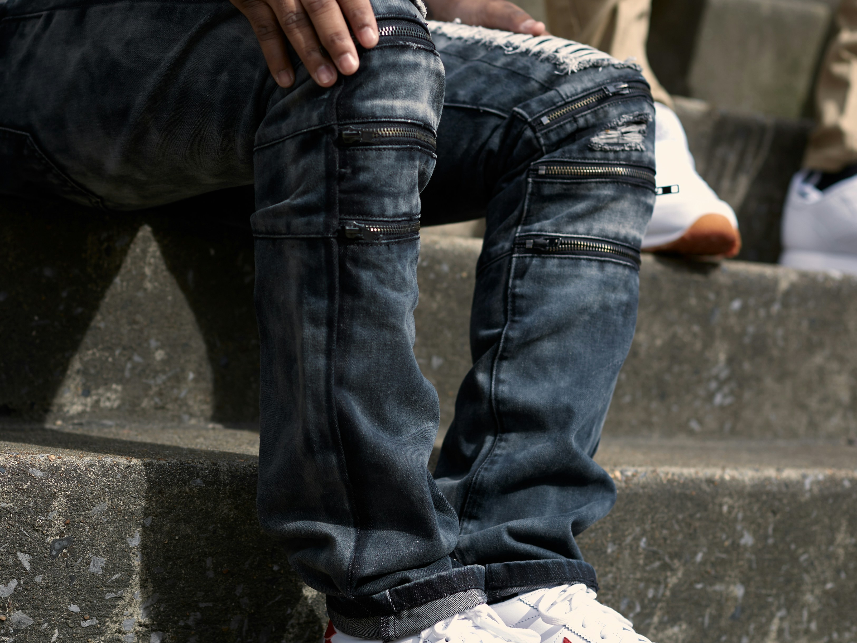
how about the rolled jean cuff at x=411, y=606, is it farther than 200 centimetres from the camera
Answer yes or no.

No

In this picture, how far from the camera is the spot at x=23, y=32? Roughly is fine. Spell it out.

One hundred thirty-two centimetres

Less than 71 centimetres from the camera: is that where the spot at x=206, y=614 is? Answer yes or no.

No

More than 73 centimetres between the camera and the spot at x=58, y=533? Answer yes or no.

Yes

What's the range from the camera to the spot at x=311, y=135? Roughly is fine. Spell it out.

One hundred sixteen centimetres

